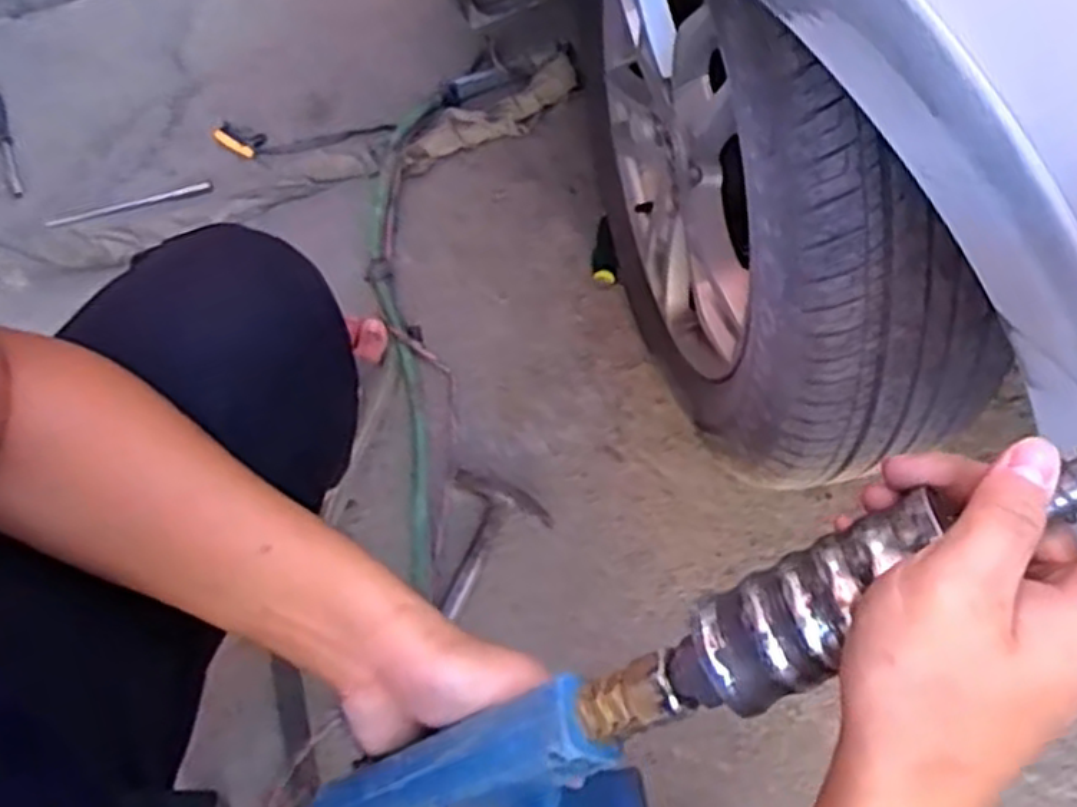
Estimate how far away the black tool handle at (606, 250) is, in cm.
111.5
